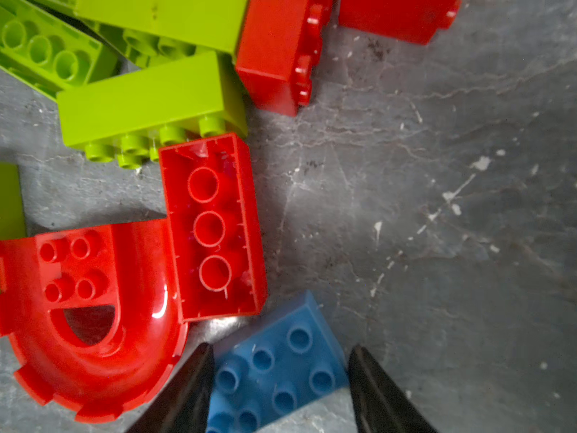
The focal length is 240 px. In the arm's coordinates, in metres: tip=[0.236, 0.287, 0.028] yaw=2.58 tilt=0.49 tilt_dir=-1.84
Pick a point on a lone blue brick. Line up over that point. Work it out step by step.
Lone blue brick: pixel (276, 371)
Where the gripper would land: (281, 355)
Offset right in the picture ≈ -0.001 m
Offset up in the picture ≈ -0.003 m
Picture right, in the arm's axes = (cos(yaw), sin(yaw)) = (cos(2.58), sin(2.58)) = (-0.846, 0.533)
Picture up, in the arm's axes = (-sin(yaw), cos(yaw)) = (-0.533, -0.846)
Move = offset right · picture right + offset up · picture up = -0.001 · (-0.846, 0.533) + (-0.003) · (-0.533, -0.846) = (0.002, 0.002) m
Goal = tip + move = (0.236, 0.287) + (0.002, 0.002) = (0.238, 0.289) m
Distance to move = √(0.002² + 0.002²) = 0.003 m
Lined up to begin with (within 0.02 m)? 0.003 < 0.02, so yes
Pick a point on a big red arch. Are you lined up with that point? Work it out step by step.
Big red arch: pixel (100, 375)
Where the gripper would land: (281, 355)
Offset right in the picture ≈ -0.085 m
Offset up in the picture ≈ -0.018 m
Picture right, in the arm's axes = (cos(yaw), sin(yaw)) = (cos(2.58), sin(2.58)) = (-0.846, 0.533)
Picture up, in the arm's axes = (-sin(yaw), cos(yaw)) = (-0.533, -0.846)
Move = offset right · picture right + offset up · picture up = -0.085 · (-0.846, 0.533) + (-0.018) · (-0.533, -0.846) = (0.082, -0.030) m
Goal = tip + move = (0.236, 0.287) + (0.082, -0.030) = (0.318, 0.257) m
Distance to move = √(0.082² + (-0.030)²) = 0.087 m
Lined up (within 0.02 m)? 0.087 ≥ 0.02, so no
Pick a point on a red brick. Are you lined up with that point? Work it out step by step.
Red brick: pixel (213, 229)
Where the gripper would land: (281, 355)
Offset right in the picture ≈ -0.027 m
Offset up in the picture ≈ 0.045 m
Picture right, in the arm's axes = (cos(yaw), sin(yaw)) = (cos(2.58), sin(2.58)) = (-0.846, 0.533)
Picture up, in the arm's axes = (-sin(yaw), cos(yaw)) = (-0.533, -0.846)
Move = offset right · picture right + offset up · picture up = -0.027 · (-0.846, 0.533) + 0.045 · (-0.533, -0.846) = (-0.001, -0.052) m
Goal = tip + move = (0.236, 0.287) + (-0.001, -0.052) = (0.235, 0.235) m
Distance to move = √((-0.001)² + (-0.052)²) = 0.052 m
Lined up (within 0.02 m)? 0.052 ≥ 0.02, so no
